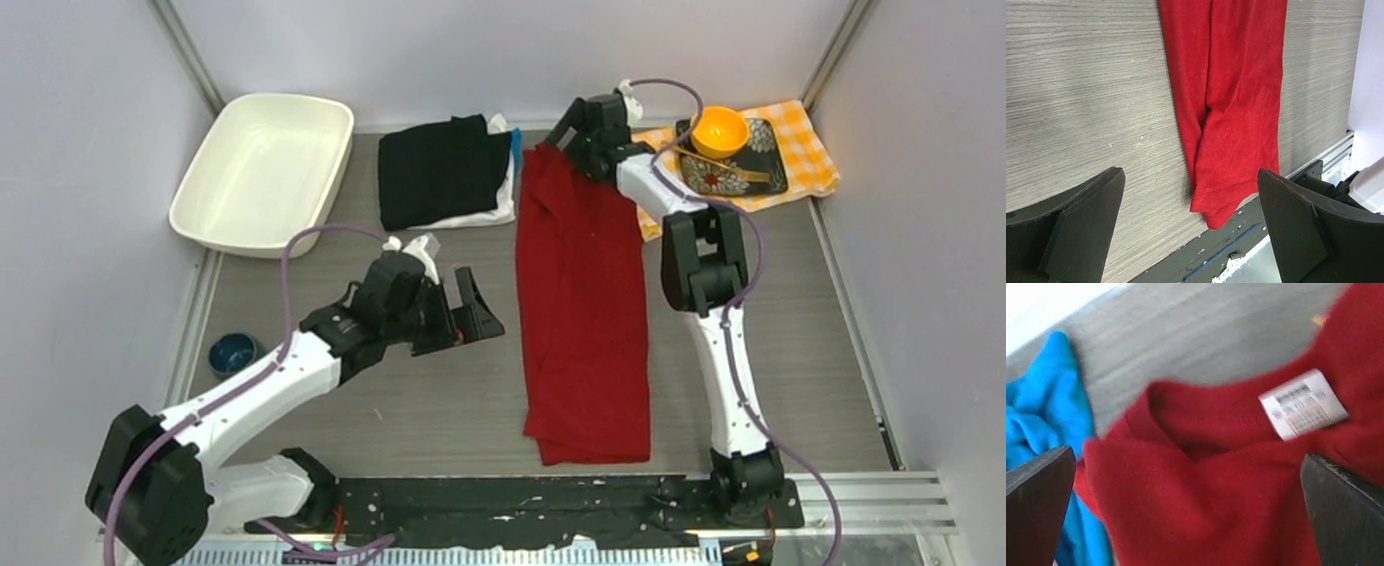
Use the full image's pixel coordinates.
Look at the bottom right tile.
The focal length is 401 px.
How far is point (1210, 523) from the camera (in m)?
0.145
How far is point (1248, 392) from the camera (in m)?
0.151
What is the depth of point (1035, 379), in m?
0.211
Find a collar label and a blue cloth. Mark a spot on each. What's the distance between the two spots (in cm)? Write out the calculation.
Collar label: pixel (1303, 403), depth ≈ 13.7 cm
Blue cloth: pixel (1059, 404), depth ≈ 21.4 cm
Offset in the image plane ≈ 11.0 cm
Depth offset = 21.4 - 13.7 = 7.7 cm
Straight-line distance = sqrt(offset in the image plane^2 + depth offset^2) = sqrt(11.0^2 + 7.7^2) = 13.4 cm
